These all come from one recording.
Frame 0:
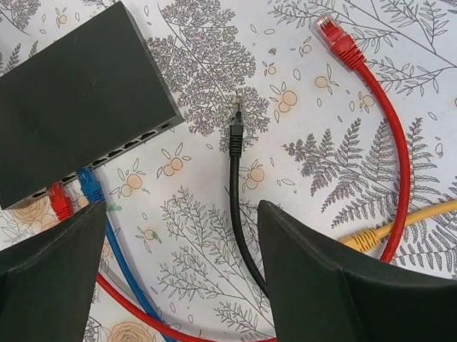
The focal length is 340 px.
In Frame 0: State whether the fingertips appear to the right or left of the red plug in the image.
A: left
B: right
A: left
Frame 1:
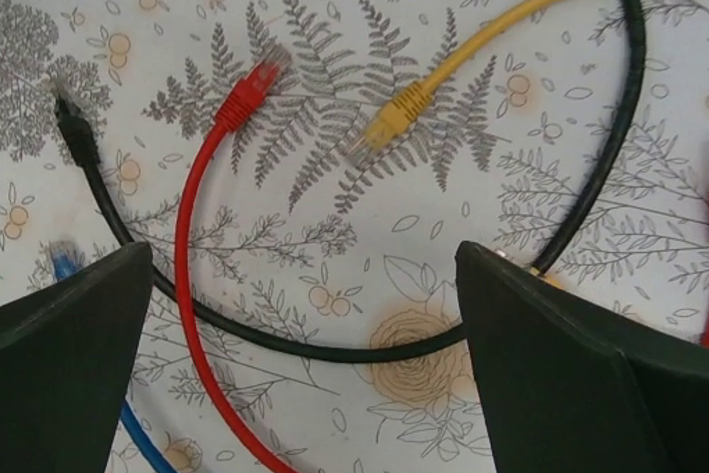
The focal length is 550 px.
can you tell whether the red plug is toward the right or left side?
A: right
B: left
B: left
